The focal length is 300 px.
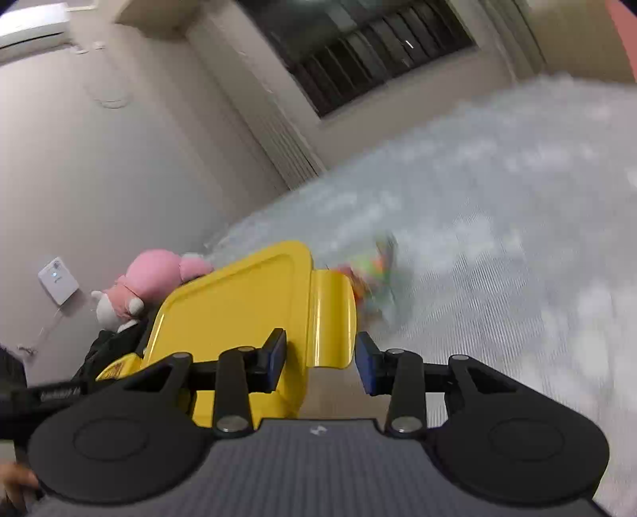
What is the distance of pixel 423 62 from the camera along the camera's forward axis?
5.559 feet

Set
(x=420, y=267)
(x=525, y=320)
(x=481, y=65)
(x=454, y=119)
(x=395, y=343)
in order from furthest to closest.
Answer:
(x=481, y=65) > (x=454, y=119) > (x=420, y=267) > (x=395, y=343) > (x=525, y=320)

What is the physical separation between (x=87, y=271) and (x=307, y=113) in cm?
186.9

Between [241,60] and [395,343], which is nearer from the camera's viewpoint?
[395,343]

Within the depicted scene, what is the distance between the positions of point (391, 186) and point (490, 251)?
43.4 centimetres

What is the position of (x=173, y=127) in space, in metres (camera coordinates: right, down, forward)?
(-0.917, -0.898, 1.561)

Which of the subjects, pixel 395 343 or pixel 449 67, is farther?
pixel 449 67

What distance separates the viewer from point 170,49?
1.641 m

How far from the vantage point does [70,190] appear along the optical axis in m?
0.938

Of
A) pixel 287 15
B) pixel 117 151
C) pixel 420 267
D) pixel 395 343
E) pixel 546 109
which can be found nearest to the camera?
pixel 395 343

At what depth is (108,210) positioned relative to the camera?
3.622ft

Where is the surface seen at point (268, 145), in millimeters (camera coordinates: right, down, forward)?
(-404, -986, 2204)

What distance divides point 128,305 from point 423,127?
1.342 meters

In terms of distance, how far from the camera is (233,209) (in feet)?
6.029

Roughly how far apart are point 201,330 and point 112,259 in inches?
46.53

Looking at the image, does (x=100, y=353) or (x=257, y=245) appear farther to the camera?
(x=257, y=245)

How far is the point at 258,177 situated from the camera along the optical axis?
219.8cm

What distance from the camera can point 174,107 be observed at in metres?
1.597

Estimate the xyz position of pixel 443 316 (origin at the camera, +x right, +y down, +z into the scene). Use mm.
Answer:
(126, 49, 280)

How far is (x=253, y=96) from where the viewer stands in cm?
200.9

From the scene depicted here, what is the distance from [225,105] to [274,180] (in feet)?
2.517

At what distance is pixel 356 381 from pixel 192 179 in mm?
1671

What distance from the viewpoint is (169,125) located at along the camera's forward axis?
1.530 metres
